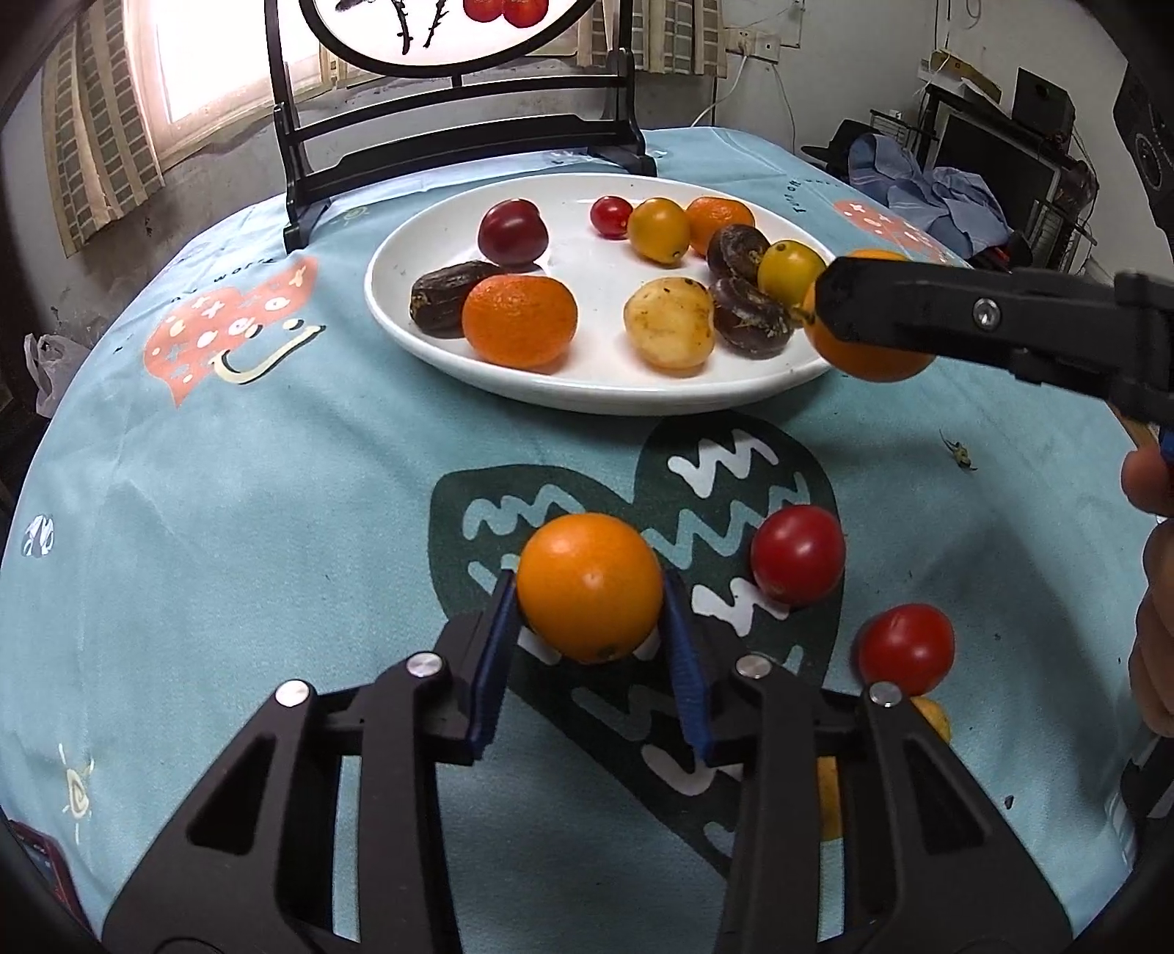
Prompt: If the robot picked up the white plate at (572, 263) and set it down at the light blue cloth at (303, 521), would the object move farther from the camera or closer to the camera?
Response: Closer.

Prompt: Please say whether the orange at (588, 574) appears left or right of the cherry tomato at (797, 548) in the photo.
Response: Left.

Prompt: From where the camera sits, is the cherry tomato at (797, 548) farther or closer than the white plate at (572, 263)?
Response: Closer.

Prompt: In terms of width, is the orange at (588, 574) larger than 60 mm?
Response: No.

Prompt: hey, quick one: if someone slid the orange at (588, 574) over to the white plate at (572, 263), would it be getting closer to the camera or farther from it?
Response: Farther.

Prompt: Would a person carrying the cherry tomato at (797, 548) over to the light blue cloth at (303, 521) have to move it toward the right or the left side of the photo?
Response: Left.

